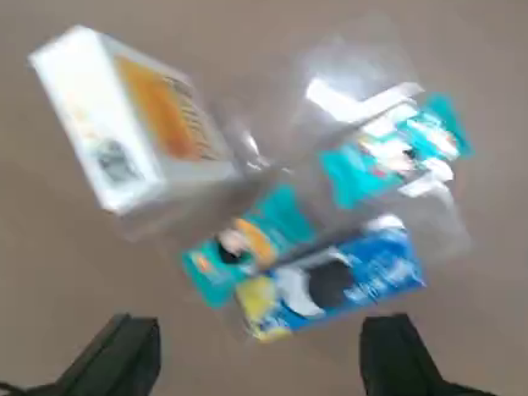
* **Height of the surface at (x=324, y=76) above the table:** 0.0 centimeters
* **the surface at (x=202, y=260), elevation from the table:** 12.7 centimeters
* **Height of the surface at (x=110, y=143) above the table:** 30.7 centimeters
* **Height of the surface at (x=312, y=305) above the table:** 8.8 centimeters
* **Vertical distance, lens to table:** 54.3 centimeters
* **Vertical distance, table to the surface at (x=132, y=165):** 30.8 centimeters
